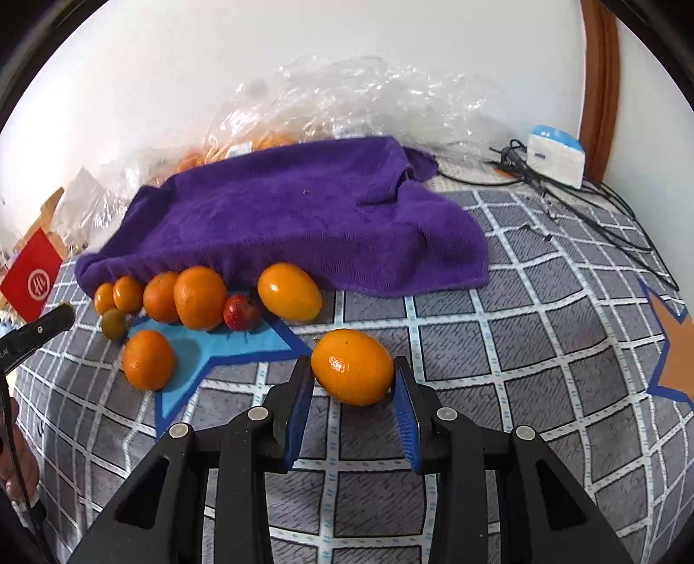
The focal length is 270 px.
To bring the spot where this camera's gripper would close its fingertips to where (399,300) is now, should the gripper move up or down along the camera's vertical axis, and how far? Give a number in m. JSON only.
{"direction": "up", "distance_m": 0.033}

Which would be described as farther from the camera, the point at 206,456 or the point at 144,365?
the point at 144,365

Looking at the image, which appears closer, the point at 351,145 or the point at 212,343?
the point at 212,343

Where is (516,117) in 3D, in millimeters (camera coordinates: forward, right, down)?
(335, 299, -322)

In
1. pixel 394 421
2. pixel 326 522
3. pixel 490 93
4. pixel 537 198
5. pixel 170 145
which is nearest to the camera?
pixel 326 522

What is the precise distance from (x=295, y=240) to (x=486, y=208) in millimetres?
172

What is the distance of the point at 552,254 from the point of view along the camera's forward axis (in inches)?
6.16

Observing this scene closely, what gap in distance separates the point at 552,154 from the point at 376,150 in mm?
244

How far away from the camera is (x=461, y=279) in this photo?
16.0cm

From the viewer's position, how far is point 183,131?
399 millimetres

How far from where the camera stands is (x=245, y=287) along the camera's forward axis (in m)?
0.179

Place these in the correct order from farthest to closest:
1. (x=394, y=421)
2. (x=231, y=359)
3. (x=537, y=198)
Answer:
(x=537, y=198) → (x=231, y=359) → (x=394, y=421)

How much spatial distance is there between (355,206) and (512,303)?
152 mm

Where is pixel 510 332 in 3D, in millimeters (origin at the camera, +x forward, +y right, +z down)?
(134, 92, 22)

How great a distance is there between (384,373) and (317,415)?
0.043 meters

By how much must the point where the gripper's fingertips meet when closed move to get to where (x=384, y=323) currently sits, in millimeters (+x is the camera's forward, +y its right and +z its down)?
(22, 18, -20)

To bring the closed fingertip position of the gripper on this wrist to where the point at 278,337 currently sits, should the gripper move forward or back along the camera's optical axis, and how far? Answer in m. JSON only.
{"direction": "forward", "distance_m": 0.024}

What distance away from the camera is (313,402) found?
12.5 centimetres

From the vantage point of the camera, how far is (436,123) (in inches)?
12.54

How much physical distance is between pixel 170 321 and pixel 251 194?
6.98 inches

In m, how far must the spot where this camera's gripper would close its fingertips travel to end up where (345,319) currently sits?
0.036

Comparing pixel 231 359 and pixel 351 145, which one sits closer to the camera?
pixel 231 359

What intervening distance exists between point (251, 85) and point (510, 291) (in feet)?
1.452

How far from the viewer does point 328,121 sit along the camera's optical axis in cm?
31.8

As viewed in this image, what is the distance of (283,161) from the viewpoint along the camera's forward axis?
29.9 cm

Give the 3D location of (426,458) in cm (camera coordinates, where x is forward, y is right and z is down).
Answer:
(6.2, 2.0, 4.5)

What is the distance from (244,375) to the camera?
139 mm
